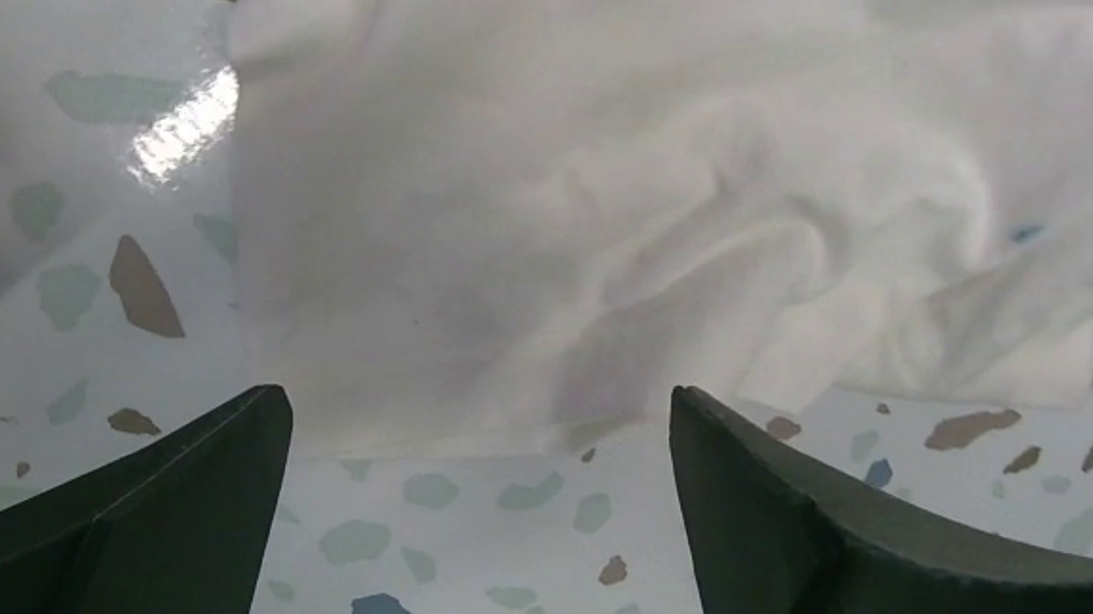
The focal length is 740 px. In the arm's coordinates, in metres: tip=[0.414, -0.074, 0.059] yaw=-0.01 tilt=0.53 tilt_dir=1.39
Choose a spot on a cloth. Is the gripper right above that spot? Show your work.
Cloth: pixel (620, 139)
Going straight down, the gripper lands at: (466, 318)
Offset right in the image ≈ 0.039 m
Offset up in the image ≈ 0.045 m
Image right, in the arm's axes = (cos(yaw), sin(yaw)) = (cos(-0.01), sin(-0.01)) = (1.000, -0.010)
Image up, in the arm's axes = (-sin(yaw), cos(yaw)) = (0.010, 1.000)
Move = offset right × image right + offset up × image up = 0.039 × (1.000, -0.010) + 0.045 × (0.010, 1.000) = (0.039, 0.045) m
New position = tip + move = (0.414, -0.074) + (0.039, 0.045) = (0.453, -0.029) m
Length of the move = √(0.039² + 0.045²) = 0.060 m
Lined up (within 0.02 m)? 0.060 ≥ 0.02, so no
